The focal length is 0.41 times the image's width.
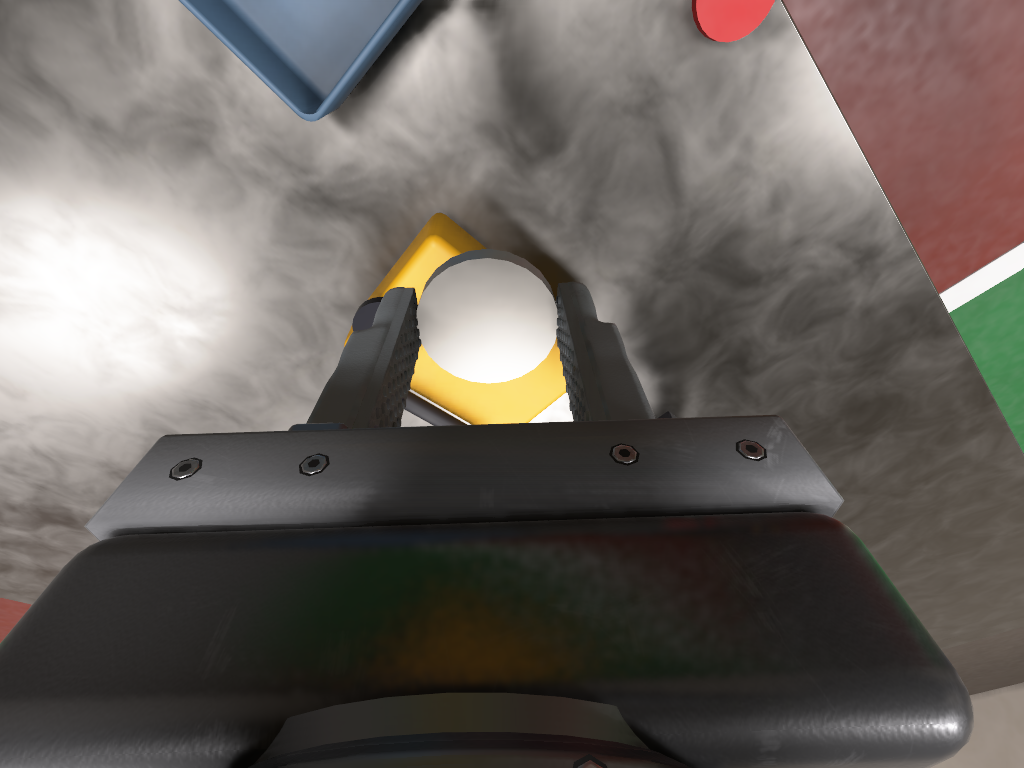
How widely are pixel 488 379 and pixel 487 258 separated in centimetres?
4.8

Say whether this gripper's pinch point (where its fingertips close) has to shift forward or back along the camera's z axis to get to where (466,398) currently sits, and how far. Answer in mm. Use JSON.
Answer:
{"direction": "forward", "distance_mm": 241}

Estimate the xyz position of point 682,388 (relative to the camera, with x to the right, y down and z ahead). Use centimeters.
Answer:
(18.6, 0.5, 48.5)

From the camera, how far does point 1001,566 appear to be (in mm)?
780

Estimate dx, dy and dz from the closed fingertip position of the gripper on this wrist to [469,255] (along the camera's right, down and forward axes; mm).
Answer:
(-5, -15, -17)

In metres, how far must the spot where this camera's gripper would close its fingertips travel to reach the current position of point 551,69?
0.232

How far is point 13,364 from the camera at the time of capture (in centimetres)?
43.1

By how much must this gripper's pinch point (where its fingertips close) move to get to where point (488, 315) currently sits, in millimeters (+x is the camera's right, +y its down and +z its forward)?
(1, 3, -7)

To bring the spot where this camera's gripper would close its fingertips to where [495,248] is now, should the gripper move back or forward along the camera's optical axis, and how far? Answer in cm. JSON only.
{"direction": "forward", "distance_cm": 21.5}

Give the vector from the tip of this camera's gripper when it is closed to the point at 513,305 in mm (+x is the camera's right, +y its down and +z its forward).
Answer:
(9, 0, -10)

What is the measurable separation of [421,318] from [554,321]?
46mm

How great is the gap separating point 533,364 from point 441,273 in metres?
0.048

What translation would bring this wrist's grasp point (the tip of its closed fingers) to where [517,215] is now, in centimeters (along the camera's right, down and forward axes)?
(1.3, -10.9, 19.8)

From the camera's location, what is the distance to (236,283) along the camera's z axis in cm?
38.7

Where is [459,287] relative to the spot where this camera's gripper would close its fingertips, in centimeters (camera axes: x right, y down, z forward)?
(-0.9, -0.5, -1.4)

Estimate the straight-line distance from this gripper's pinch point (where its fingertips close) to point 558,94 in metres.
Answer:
0.230

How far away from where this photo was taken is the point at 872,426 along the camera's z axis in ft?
1.759

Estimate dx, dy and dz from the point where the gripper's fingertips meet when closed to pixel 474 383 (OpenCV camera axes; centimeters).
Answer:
(-2.4, 2.7, 23.0)

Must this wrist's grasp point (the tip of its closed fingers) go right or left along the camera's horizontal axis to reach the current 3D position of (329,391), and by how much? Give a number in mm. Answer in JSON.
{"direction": "left", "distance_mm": 35}

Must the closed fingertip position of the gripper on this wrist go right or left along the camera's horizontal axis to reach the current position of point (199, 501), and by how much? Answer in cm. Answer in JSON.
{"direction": "left", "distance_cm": 3.8}
